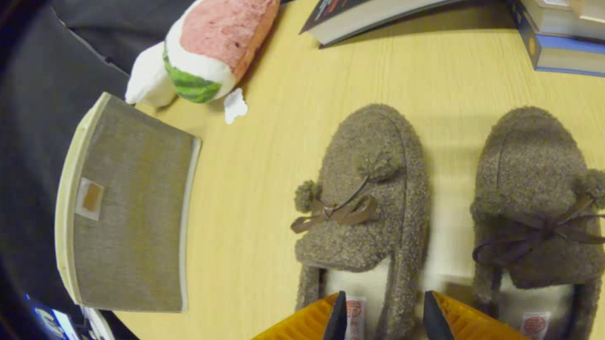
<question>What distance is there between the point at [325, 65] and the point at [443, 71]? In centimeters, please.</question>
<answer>Around 14.7 cm</answer>
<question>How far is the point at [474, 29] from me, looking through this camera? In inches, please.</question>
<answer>Around 9.1 in</answer>
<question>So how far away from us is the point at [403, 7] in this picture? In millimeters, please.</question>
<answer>Around 223 mm</answer>
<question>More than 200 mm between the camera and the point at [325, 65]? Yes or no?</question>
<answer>Yes</answer>
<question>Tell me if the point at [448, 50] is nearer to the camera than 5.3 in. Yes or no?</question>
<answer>No</answer>
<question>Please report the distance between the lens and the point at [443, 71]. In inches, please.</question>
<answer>Around 9.1 in</answer>
